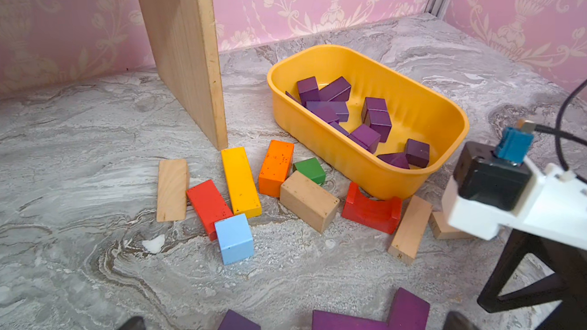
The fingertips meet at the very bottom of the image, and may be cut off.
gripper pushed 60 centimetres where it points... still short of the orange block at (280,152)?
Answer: no
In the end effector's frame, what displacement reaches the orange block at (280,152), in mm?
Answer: left 19 millimetres, then down 67 millimetres, then forward 256 millimetres
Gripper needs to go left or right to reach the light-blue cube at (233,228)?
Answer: left
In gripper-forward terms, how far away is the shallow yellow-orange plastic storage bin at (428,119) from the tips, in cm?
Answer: 32.9 centimetres
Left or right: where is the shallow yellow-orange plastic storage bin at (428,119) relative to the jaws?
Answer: right
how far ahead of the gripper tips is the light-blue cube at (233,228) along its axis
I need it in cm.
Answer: 16.3 centimetres
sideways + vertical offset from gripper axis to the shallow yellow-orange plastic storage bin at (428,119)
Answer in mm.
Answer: right 183 millimetres, then down 55 millimetres
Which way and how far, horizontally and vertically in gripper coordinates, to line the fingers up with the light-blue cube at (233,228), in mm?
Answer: left 60 millimetres, then down 96 millimetres
